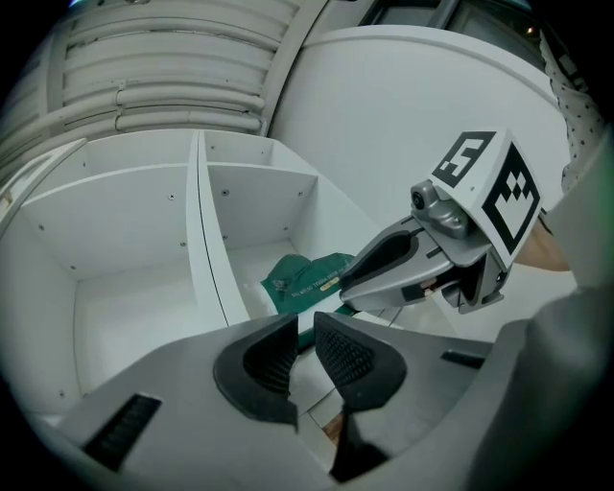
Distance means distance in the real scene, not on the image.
1. Point (189, 221) from point (220, 141), distance?
447 millimetres
2. How far is point (372, 169) from where the picture was taken?
571 millimetres
3. Can you tell me whether point (258, 193) or point (395, 187) is closer to the camera?
point (258, 193)
4. Find the real distance, not the image one, between point (372, 169) and point (395, 187).
138 millimetres
5. Seen from the camera, which is farther off, point (187, 327) or point (189, 221)?
point (187, 327)
